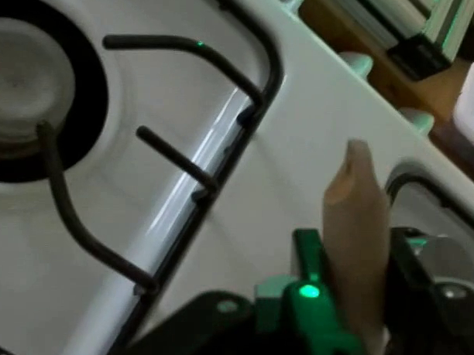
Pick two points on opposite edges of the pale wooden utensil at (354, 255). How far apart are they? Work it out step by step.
Physical span: about 1.6 cm
Endpoints: (328, 255), (387, 255)
Span in the image = 387 - 328 = 59 px
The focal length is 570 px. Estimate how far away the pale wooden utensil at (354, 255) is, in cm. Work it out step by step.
Distance from the camera = focal length * physical span / span in the image = 570 * 1.6 / 59 = 15.5 cm
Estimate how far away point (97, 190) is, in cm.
30.0
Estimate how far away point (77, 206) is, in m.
0.294
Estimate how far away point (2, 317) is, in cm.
27.0
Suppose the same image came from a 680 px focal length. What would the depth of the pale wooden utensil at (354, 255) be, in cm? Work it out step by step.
Distance from the camera = focal length * physical span / span in the image = 680 * 1.6 / 59 = 18.4 cm
